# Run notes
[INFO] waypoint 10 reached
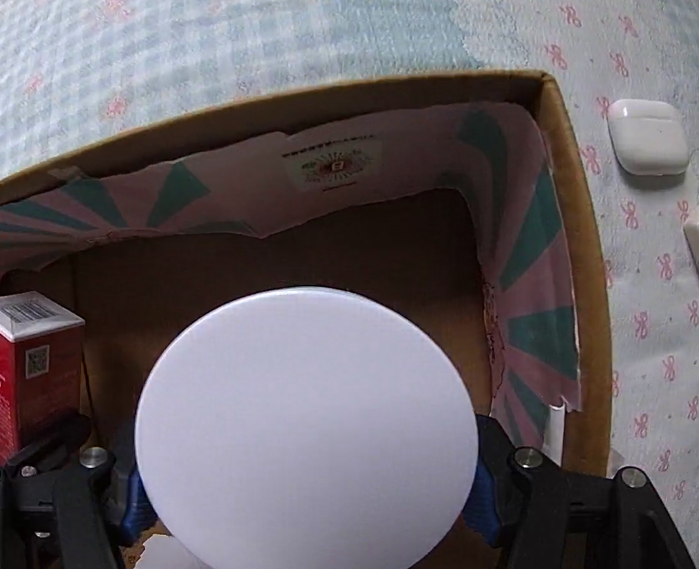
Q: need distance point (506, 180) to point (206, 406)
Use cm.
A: Approximately 11 cm
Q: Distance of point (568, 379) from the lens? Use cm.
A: Approximately 9 cm
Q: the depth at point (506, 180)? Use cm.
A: Approximately 12 cm
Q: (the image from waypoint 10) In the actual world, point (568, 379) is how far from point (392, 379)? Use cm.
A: Approximately 5 cm
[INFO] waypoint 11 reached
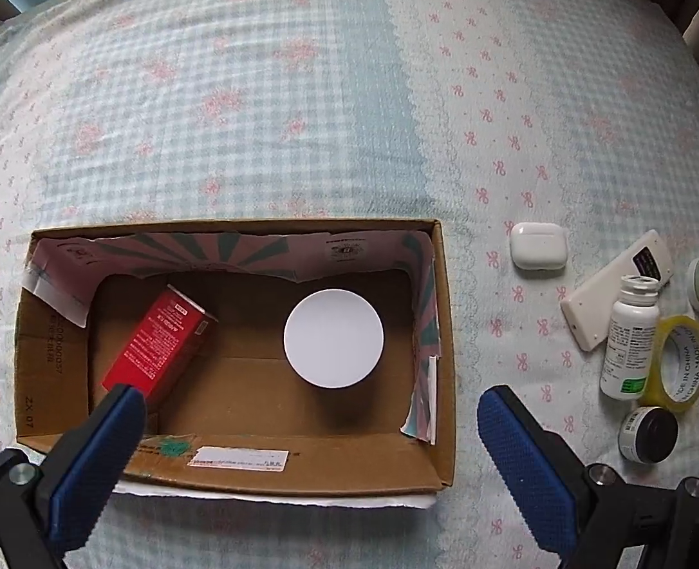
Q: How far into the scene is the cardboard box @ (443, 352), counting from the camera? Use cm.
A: Approximately 23 cm
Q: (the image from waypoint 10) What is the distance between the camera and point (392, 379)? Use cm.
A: Approximately 7 cm
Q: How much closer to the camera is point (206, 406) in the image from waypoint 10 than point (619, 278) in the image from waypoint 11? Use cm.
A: 25 cm
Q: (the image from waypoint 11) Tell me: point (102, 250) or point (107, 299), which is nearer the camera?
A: Point (102, 250)
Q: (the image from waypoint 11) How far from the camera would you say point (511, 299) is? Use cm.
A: Approximately 34 cm
